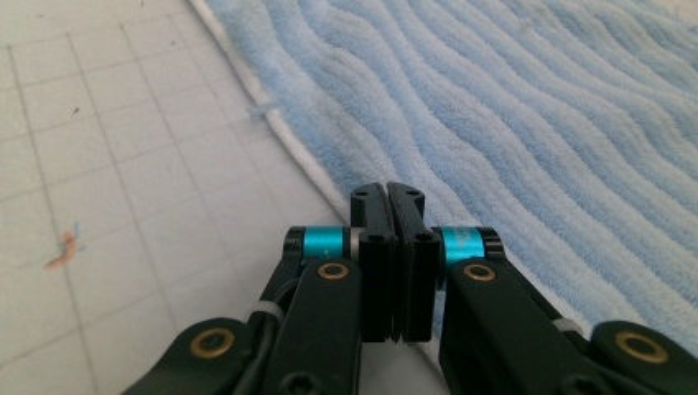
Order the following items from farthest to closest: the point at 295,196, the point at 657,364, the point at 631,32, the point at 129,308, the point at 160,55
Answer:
the point at 631,32 > the point at 160,55 > the point at 295,196 > the point at 129,308 > the point at 657,364

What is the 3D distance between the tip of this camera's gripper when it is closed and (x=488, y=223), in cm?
3.6

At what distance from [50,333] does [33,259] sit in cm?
2.2

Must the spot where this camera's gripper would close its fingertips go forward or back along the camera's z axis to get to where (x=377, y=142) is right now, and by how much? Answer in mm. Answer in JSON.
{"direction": "forward", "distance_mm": 21}

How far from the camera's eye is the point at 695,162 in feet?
0.51

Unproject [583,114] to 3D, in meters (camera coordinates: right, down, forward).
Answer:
(0.105, -0.036, 0.157)

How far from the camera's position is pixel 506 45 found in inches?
7.23

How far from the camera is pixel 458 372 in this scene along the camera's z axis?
0.07m

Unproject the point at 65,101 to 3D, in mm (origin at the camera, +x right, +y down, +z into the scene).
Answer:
(-100, -34, 125)

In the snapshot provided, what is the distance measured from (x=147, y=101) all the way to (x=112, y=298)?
74 millimetres

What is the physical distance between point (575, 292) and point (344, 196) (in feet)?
0.27

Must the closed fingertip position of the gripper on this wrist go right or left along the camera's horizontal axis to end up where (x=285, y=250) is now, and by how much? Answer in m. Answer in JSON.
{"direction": "left", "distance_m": 0.025}

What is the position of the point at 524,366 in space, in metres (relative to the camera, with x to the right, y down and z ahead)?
(0.025, 0.024, 0.049)

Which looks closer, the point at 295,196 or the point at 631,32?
the point at 295,196

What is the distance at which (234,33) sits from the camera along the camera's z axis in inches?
6.17

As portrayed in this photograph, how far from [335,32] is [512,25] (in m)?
0.10

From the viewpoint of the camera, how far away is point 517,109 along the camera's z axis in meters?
0.15

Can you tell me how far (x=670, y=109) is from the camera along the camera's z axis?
170 mm

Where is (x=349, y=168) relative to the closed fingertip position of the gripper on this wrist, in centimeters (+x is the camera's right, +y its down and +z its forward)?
(-1.0, -1.6, 1.3)

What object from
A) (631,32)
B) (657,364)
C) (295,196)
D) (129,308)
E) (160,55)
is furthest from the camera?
(631,32)

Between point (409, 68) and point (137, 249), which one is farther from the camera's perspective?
point (409, 68)

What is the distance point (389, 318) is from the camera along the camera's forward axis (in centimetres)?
8.0

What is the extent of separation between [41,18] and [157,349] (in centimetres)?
14.7

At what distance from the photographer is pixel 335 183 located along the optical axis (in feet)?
0.40

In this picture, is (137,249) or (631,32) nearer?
(137,249)

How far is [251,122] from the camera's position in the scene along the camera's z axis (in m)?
0.13

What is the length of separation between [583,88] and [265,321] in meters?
0.18
